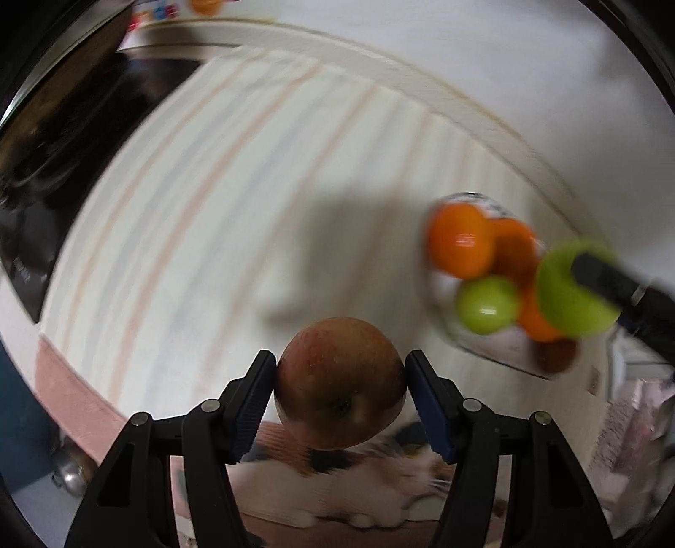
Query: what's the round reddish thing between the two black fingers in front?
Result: an apple
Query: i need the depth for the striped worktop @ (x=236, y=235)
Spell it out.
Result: twenty centimetres
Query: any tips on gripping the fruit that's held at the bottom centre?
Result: light, even squeeze so it doesn't bruise
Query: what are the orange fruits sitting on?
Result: a plate
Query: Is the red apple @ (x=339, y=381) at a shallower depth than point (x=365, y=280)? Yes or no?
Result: yes
